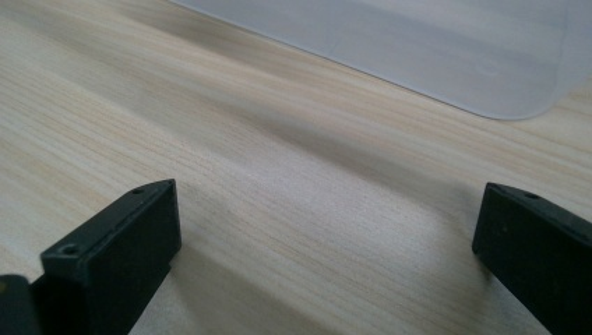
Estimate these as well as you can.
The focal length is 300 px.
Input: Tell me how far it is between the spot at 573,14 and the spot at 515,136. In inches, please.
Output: The distance separating the spot at 573,14 and the spot at 515,136 is roughly 3.4 in.
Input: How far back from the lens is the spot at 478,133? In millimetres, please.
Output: The spot at 478,133 lies at roughly 118 mm from the camera.
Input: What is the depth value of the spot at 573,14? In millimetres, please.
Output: The spot at 573,14 appears at a camera distance of 148 mm.
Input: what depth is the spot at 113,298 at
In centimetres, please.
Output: The camera sees the spot at 113,298 at a depth of 5.7 cm.
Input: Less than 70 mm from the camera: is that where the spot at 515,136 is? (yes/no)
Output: no
